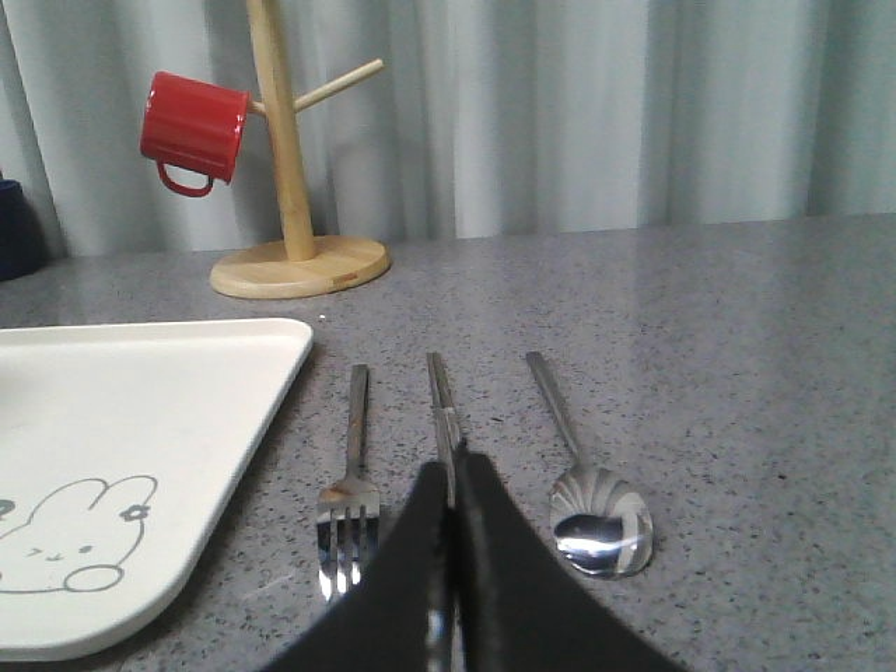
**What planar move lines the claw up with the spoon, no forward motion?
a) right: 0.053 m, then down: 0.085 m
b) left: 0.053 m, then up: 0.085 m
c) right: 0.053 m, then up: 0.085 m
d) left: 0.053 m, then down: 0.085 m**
a) right: 0.053 m, then down: 0.085 m

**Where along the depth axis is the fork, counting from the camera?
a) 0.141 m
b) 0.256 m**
b) 0.256 m

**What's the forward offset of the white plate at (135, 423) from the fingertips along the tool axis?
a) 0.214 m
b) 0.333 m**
a) 0.214 m

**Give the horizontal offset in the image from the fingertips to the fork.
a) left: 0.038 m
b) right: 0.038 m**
a) left: 0.038 m

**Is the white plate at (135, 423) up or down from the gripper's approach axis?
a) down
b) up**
a) down

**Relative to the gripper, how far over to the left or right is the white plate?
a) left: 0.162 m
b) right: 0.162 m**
a) left: 0.162 m

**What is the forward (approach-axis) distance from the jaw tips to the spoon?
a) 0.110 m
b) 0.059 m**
a) 0.110 m

